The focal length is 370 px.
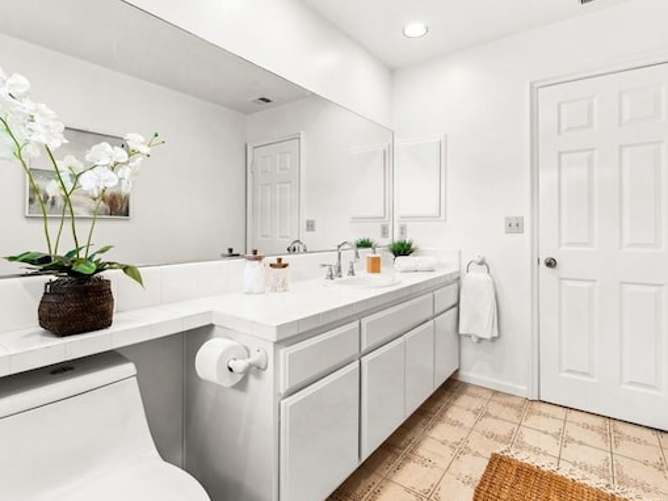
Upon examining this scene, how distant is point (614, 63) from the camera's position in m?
2.02

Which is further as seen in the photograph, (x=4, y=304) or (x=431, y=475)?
(x=431, y=475)

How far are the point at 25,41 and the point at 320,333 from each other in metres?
1.28

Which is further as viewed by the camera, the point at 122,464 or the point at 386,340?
the point at 386,340

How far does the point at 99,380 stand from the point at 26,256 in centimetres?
39

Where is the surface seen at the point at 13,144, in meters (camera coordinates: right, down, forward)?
(-0.87, -0.29, 1.04)

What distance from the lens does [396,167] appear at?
9.37ft

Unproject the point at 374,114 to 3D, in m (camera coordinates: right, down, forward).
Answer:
(0.30, -1.00, 2.68)

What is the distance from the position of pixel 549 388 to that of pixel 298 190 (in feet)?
6.50

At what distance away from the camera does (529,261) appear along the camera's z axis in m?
2.30

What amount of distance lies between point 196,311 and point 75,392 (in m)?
0.39

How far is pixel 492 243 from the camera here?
2442 millimetres

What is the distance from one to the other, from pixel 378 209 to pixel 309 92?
1.01m

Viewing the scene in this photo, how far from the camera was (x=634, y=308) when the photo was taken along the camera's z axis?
2.02m

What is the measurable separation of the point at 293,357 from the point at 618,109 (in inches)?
88.2

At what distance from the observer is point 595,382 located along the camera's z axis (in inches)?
84.9

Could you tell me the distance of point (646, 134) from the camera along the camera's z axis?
194 centimetres

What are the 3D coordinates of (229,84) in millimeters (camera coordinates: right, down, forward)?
(-470, -750, 1673)

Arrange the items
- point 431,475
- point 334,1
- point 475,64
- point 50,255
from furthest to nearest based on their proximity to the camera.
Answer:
1. point 475,64
2. point 334,1
3. point 431,475
4. point 50,255

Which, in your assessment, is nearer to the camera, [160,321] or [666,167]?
[160,321]

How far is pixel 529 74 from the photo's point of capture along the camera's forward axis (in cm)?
228

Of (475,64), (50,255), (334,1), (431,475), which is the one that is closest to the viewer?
(50,255)

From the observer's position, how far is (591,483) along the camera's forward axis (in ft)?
5.21
